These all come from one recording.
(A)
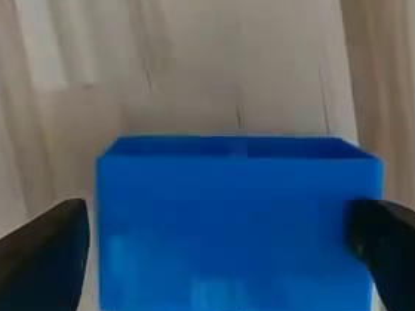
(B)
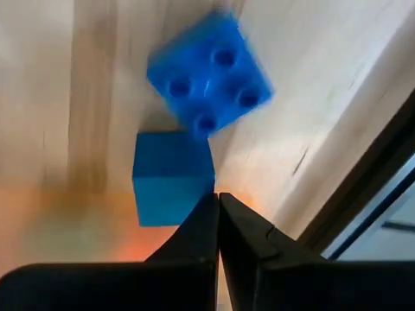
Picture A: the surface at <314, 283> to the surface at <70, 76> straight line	3 in.
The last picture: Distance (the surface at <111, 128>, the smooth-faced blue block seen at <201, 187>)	2 in.
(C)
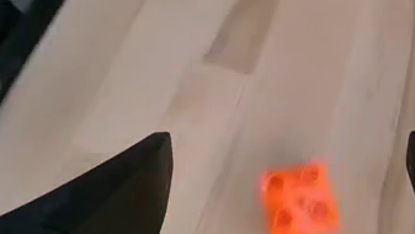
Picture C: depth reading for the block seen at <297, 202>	7 in.
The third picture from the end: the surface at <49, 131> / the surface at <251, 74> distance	2 in.
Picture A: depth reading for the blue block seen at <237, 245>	4 in.
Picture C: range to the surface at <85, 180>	3 in.
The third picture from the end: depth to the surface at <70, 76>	5 in.
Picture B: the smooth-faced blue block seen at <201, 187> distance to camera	4 in.
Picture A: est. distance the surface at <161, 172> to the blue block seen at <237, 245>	1 in.
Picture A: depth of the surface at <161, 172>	4 in.
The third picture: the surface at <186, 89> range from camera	9 in.
